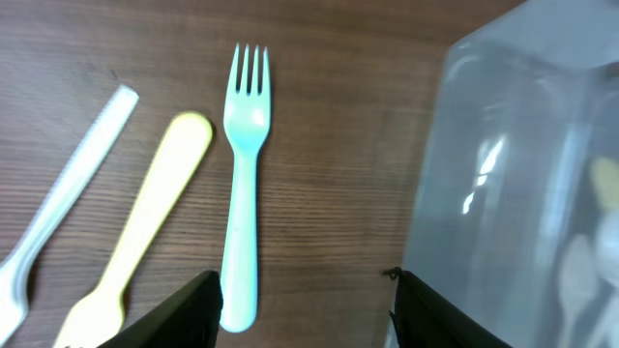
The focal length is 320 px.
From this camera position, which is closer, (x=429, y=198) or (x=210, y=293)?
(x=210, y=293)

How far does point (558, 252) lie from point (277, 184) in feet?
0.75

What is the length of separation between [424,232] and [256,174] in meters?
0.12

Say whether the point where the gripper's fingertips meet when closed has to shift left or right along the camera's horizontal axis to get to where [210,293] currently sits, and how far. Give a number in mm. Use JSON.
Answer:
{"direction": "left", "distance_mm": 27}

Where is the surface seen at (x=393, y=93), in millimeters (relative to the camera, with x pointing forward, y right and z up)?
(202, 53, 52)

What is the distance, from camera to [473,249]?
0.734 ft

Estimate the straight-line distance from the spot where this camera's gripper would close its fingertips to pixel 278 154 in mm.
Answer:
104

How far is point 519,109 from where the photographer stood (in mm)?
225

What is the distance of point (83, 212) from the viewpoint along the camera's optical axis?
164mm

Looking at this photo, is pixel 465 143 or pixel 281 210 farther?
pixel 465 143

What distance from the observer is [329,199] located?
0.20m

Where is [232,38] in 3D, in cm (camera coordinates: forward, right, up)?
(17.6, -4.4, 7.7)

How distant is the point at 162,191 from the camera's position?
16.9 centimetres

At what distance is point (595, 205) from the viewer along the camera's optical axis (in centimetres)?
24.5

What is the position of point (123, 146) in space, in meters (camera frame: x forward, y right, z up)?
(0.166, -0.100, 0.015)

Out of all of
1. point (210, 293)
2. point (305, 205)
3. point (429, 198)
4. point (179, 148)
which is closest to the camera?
point (210, 293)

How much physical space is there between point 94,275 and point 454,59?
254 millimetres

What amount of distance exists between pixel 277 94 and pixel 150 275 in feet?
0.41

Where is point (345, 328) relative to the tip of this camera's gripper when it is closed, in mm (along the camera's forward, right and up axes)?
(109, 24, -66)

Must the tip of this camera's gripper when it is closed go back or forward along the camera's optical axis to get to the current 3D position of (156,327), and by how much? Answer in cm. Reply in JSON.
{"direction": "back", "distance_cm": 3.4}

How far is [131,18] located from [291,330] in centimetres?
20.0

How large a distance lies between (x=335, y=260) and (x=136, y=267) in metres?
0.12

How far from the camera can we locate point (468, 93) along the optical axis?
215 millimetres

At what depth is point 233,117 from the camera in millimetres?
175

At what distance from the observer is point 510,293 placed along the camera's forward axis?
235 millimetres

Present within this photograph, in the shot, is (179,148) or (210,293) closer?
(210,293)

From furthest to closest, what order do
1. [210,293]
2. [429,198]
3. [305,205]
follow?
[429,198] → [305,205] → [210,293]
